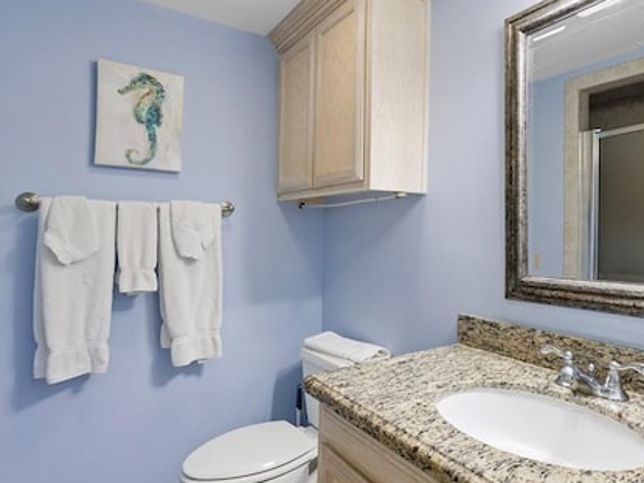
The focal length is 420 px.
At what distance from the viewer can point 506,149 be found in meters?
1.25

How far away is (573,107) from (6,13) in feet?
6.36

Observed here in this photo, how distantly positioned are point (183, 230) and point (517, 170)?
132 cm

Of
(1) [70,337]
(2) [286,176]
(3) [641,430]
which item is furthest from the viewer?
(2) [286,176]

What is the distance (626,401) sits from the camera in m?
0.89

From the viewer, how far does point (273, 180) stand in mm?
2124

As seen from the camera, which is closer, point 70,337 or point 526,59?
point 526,59

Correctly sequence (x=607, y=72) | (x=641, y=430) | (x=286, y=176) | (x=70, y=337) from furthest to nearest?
(x=286, y=176) > (x=70, y=337) > (x=607, y=72) > (x=641, y=430)

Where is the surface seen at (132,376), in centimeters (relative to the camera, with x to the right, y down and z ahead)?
(-77, 55, 184)

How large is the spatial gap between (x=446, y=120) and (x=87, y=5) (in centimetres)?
147

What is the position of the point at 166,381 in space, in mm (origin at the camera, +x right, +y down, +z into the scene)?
(-654, 597, 1907)

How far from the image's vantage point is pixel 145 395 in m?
1.87

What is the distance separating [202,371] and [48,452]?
59 centimetres

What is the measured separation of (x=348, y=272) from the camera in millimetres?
2043

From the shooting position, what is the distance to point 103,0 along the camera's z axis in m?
1.76

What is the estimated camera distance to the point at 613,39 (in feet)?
3.35

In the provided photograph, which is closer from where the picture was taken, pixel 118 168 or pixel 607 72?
pixel 607 72

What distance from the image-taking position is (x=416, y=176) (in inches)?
61.1

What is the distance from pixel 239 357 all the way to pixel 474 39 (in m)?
1.67

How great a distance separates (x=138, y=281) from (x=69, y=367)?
37cm

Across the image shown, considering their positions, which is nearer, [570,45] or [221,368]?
[570,45]

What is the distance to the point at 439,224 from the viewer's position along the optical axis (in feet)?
4.99

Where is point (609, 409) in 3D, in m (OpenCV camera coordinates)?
(0.62, 0.36, 0.86)
